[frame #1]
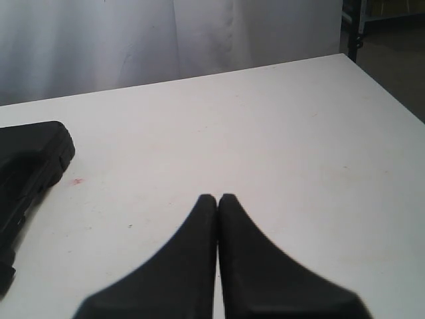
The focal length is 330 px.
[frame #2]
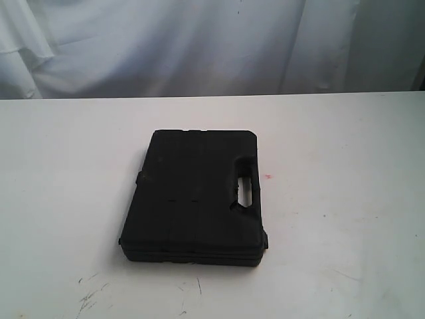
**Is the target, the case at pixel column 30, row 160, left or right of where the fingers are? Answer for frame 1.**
left

